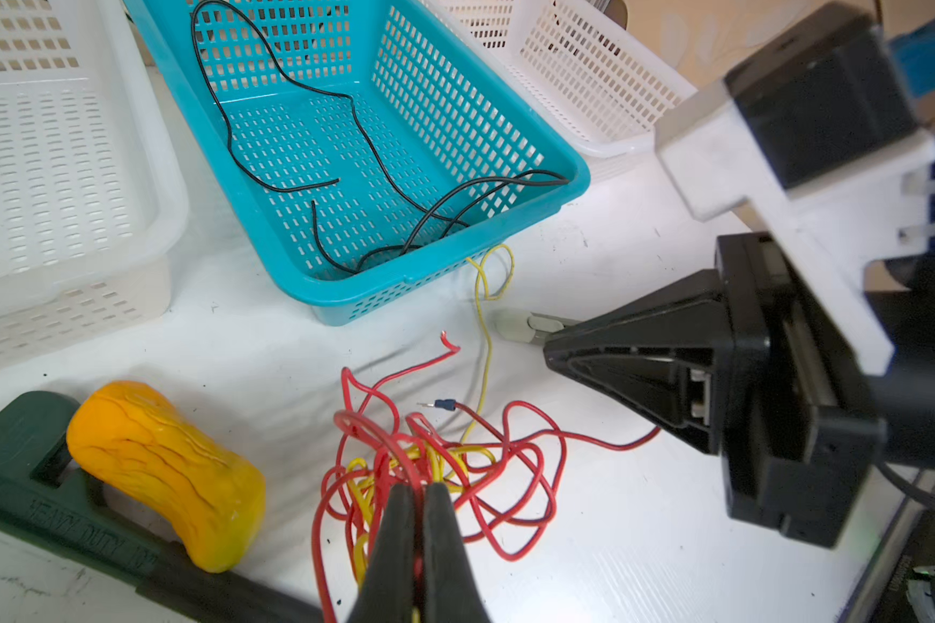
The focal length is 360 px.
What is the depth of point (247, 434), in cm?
23.7
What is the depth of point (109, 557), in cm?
18.5
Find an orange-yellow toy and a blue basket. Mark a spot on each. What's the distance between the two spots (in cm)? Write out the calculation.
Orange-yellow toy: pixel (132, 443), depth ≈ 18.5 cm
Blue basket: pixel (357, 41), depth ≈ 42.9 cm
Offset across the image ≈ 36.6 cm
Depth offset = 42.9 - 18.5 = 24.4 cm
Straight-line distance = √(offset across the image² + depth offset²) = √(36.6² + 24.4²) = 44.0 cm
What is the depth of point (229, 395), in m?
0.247
